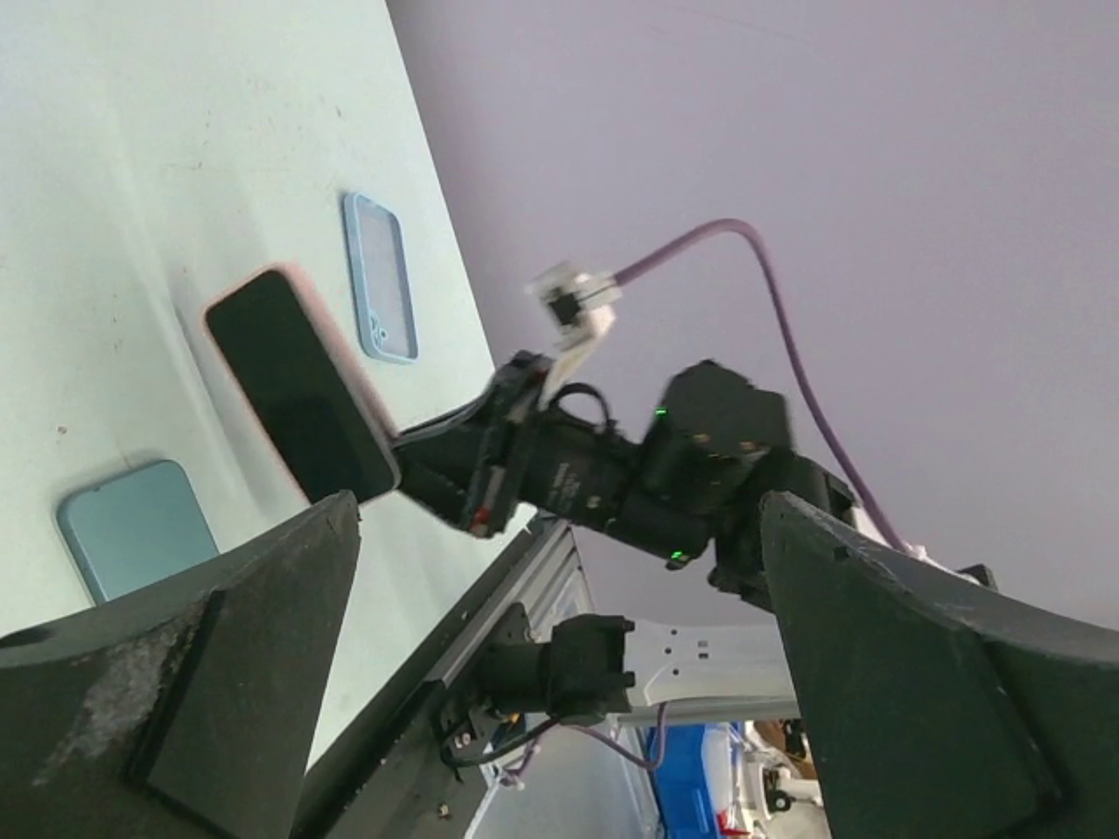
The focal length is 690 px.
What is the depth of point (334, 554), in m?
0.134
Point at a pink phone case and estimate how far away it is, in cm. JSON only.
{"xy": [347, 366], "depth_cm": 42.0}
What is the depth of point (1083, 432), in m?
0.735
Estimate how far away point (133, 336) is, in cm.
37.7
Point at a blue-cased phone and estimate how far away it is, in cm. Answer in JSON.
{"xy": [133, 528], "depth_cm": 35.0}
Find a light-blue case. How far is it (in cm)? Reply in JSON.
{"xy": [375, 243], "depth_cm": 62.9}
